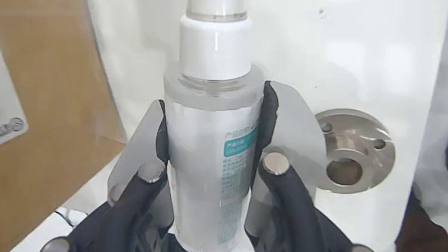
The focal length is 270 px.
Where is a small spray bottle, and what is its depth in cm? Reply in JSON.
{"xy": [212, 89], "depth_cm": 9.2}
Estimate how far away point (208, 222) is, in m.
0.114
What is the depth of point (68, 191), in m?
0.170
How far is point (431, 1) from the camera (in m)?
0.119
